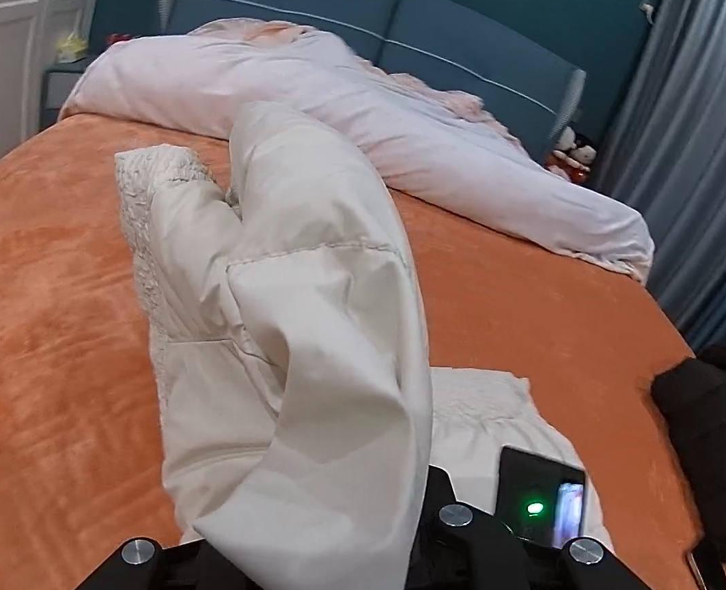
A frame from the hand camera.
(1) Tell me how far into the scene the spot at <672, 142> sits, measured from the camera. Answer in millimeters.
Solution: about 1526 mm
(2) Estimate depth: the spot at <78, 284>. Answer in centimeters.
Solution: about 41 cm
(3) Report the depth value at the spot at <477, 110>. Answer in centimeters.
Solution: about 146 cm
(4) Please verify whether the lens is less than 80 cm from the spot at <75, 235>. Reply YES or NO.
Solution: YES
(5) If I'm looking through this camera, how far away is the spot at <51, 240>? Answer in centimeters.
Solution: about 45 cm
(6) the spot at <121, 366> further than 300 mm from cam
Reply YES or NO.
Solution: YES
